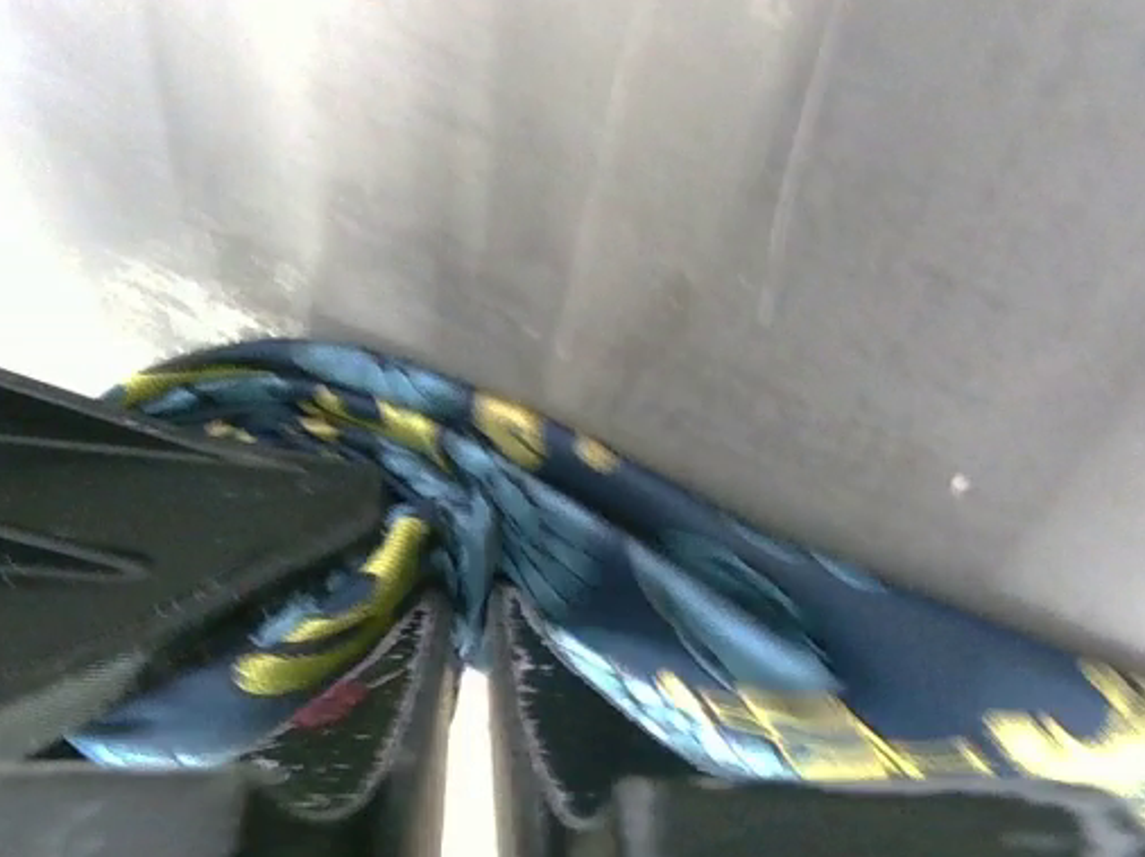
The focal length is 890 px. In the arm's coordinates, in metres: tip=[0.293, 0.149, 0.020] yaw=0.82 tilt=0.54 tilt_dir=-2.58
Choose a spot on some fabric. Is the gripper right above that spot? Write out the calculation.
Fabric: pixel (752, 652)
Spot straight below the gripper: (470, 600)
Offset right in the picture ≈ 0.045 m
Offset up in the picture ≈ 0.020 m, after correcting for the viewing angle (in raw pixels, the point is below the landing spot)
Picture right, in the arm's axes = (cos(yaw), sin(yaw)) = (cos(0.82), sin(0.82)) = (0.682, 0.731)
Picture up, in the arm's axes = (-sin(yaw), cos(yaw)) = (-0.731, 0.682)
Move = offset right × picture right + offset up × picture up = 0.045 × (0.682, 0.731) + 0.020 × (-0.731, 0.682) = (0.016, 0.047) m
Target = tip + move = (0.293, 0.149) + (0.016, 0.047) = (0.309, 0.196) m
Length of the move = √(0.016² + 0.047²) = 0.050 m
Lined up (within 0.02 m)? 0.050 ≥ 0.02, so no
